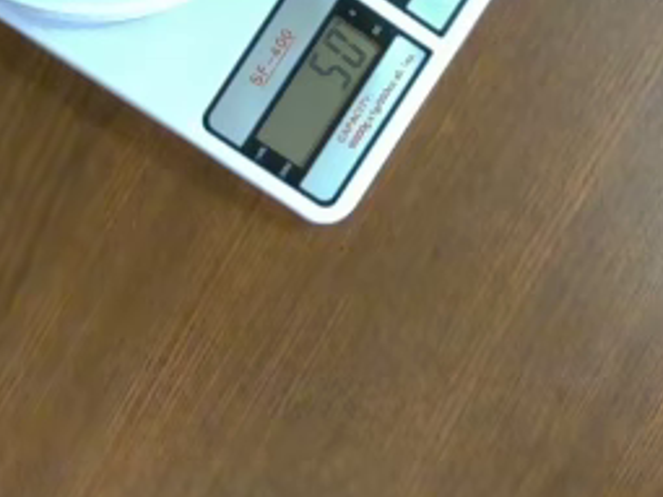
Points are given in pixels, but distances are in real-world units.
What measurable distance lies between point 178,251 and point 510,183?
0.416 ft

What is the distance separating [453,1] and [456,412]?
149mm

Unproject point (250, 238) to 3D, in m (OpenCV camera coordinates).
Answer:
(-0.031, -0.004, 0.316)

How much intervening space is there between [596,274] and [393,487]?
4.31 inches

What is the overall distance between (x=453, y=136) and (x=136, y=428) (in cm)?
16.1

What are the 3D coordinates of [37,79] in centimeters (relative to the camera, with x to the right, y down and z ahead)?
(-11.2, -6.4, 31.5)

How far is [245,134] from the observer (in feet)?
0.973

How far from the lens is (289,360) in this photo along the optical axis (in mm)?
316

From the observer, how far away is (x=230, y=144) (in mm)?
296

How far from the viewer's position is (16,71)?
1.032ft

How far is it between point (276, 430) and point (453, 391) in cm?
6.7

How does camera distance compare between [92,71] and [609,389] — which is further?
[609,389]

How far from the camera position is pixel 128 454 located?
0.312m

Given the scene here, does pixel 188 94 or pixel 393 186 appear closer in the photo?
pixel 188 94

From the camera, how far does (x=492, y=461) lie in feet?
1.042

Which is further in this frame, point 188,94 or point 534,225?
point 534,225

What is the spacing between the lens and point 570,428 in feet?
1.048

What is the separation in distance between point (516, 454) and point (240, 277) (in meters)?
0.122

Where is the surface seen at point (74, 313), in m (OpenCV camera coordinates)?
(-0.097, 0.025, 0.313)

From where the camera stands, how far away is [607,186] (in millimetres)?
322

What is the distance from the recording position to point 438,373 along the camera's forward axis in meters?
0.318
